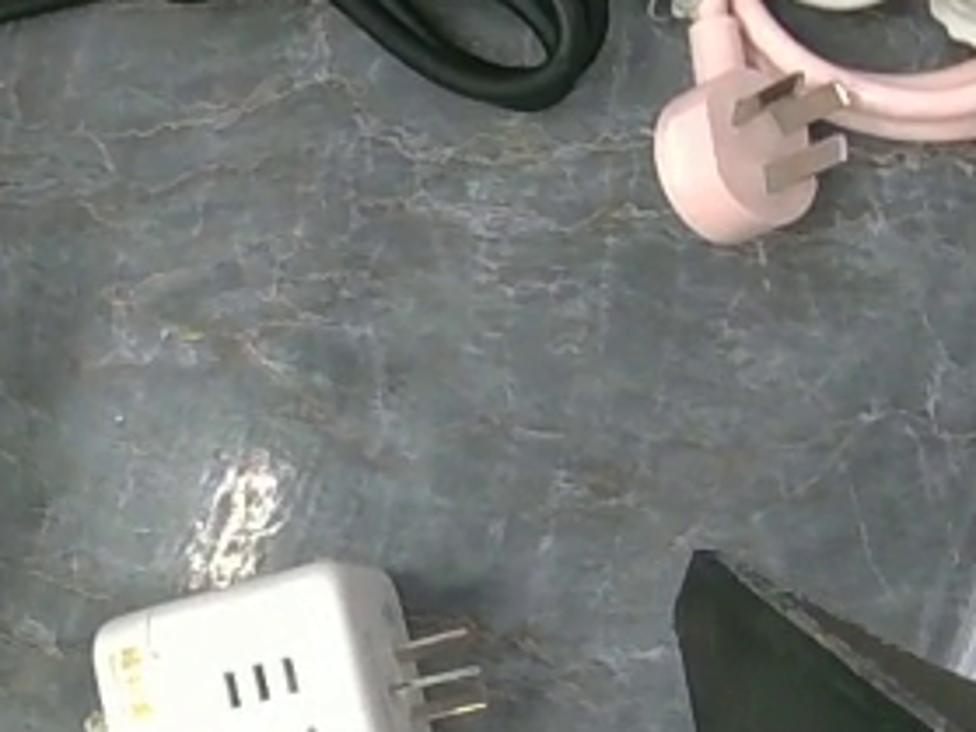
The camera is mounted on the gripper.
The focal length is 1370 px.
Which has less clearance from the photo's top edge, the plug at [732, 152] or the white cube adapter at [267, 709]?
the plug
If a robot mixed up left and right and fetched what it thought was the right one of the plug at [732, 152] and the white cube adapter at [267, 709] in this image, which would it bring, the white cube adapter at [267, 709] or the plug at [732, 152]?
the white cube adapter
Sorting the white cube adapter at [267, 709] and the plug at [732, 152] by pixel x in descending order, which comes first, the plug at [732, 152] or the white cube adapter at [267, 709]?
the plug
